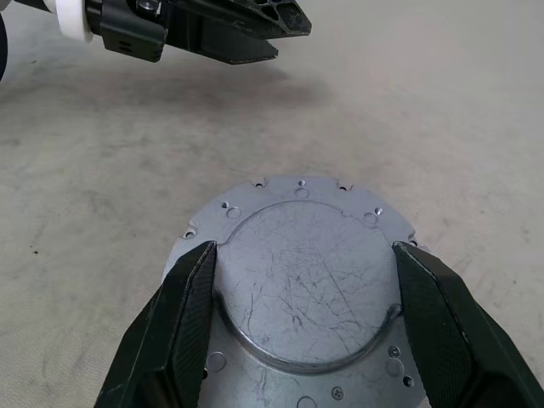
Prompt: How far back from the lens is the point at (236, 333)?
Response: approximately 9.2 cm

Prompt: is the camera less than 40 cm away from the point at (337, 117)
Answer yes or no.
Response: yes

Prompt: Give the depth of the point at (44, 53) relative to the camera.
Response: approximately 22.0 cm

Prompt: What distance is there between the lid near (305, 292) and the point at (59, 142)?
Response: approximately 14.9 cm

Prompt: The point at (120, 159) vs the lid near (305, 292), which is nearer the lens?
Response: the lid near (305, 292)

